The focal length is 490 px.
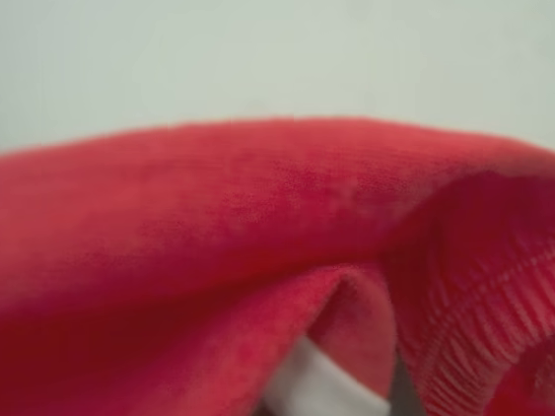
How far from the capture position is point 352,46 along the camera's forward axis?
55.7 centimetres

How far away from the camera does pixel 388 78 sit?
21.60 inches

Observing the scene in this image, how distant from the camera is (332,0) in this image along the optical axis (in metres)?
0.55

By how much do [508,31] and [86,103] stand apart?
54.3 centimetres

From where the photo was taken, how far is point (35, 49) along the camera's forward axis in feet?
2.39

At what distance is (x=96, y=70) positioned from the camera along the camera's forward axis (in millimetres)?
702

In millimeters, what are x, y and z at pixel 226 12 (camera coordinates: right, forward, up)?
(-55, 607, 222)

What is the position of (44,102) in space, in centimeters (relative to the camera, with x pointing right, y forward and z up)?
(-31.8, 75.1, 14.3)

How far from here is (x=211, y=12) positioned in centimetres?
61.4

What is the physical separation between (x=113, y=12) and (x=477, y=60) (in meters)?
0.44

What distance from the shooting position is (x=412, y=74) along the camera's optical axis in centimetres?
53.7

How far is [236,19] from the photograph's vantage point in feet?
1.98

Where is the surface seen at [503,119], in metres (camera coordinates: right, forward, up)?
(0.243, 0.507, 0.098)

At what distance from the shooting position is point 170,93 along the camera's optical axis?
2.189 ft
